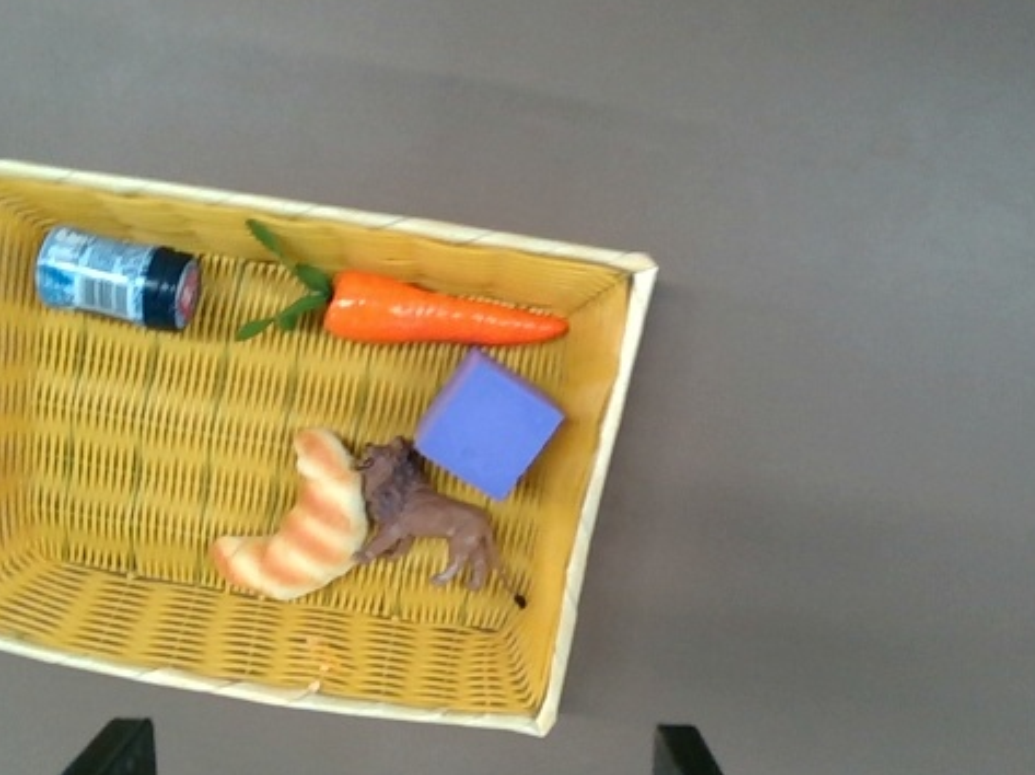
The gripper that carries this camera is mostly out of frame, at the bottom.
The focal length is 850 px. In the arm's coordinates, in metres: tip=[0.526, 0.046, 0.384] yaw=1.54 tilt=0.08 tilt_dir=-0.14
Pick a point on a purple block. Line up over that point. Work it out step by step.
Purple block: pixel (491, 421)
Where the gripper would land: (449, 432)
Gap right in the image ~ 0.024 m
Gap up in the image ~ 0.006 m
Image right, in the arm's axes = (cos(yaw), sin(yaw)) = (cos(1.54), sin(1.54)) = (0.031, 1.000)
Image up, in the arm's axes = (-sin(yaw), cos(yaw)) = (-1.000, 0.031)
Move = gap right * image right + gap up * image up = 0.024 * (0.031, 1.000) + 0.006 * (-1.000, 0.031) = (-0.005, 0.024) m
Goal = tip + move = (0.526, 0.046) + (-0.005, 0.024) = (0.521, 0.070) m
Distance to move = sqrt((-0.005)**2 + 0.024**2) = 0.025 m
Lined up before moving (within 0.02 m)? 0.025 >= 0.02, so no
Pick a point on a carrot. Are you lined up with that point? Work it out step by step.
Carrot: pixel (373, 309)
Where the gripper would land: (449, 432)
Gap right in the image ~ -0.044 m
Gap up in the image ~ 0.068 m
Image right, in the arm's axes = (cos(yaw), sin(yaw)) = (cos(1.54), sin(1.54)) = (0.031, 1.000)
Image up, in the arm's axes = (-sin(yaw), cos(yaw)) = (-1.000, 0.031)
Move = gap right * image right + gap up * image up = -0.044 * (0.031, 1.000) + 0.068 * (-1.000, 0.031) = (-0.069, -0.042) m
Goal = tip + move = (0.526, 0.046) + (-0.069, -0.042) = (0.457, 0.004) m
Distance to move = sqrt((-0.069)**2 + (-0.042)**2) = 0.081 m
Lined up (within 0.02 m)? 0.081 >= 0.02, so no
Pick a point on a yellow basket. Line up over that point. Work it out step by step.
Yellow basket: pixel (101, 447)
Where the gripper would land: (449, 432)
Gap right in the image ~ -0.227 m
Gap up in the image ~ -0.019 m
Image right, in the arm's axes = (cos(yaw), sin(yaw)) = (cos(1.54), sin(1.54)) = (0.031, 1.000)
Image up, in the arm's axes = (-sin(yaw), cos(yaw)) = (-1.000, 0.031)
Move = gap right * image right + gap up * image up = -0.227 * (0.031, 1.000) + (-0.019) * (-1.000, 0.031) = (0.012, -0.228) m
Goal = tip + move = (0.526, 0.046) + (0.012, -0.228) = (0.538, -0.182) m
Distance to move = sqrt(0.012**2 + (-0.228)**2) = 0.228 m
Lined up before moving (within 0.02 m)? 0.228 >= 0.02, so no
